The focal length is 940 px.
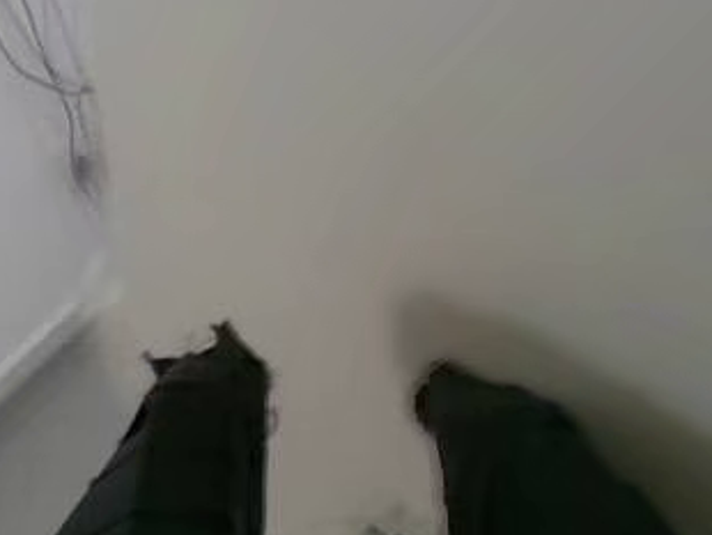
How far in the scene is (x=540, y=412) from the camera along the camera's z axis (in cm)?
8.8

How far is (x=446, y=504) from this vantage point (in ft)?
0.296

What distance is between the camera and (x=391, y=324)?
11.0 centimetres

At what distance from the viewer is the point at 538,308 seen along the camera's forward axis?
97 mm

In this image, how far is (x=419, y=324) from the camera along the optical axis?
10.9 cm
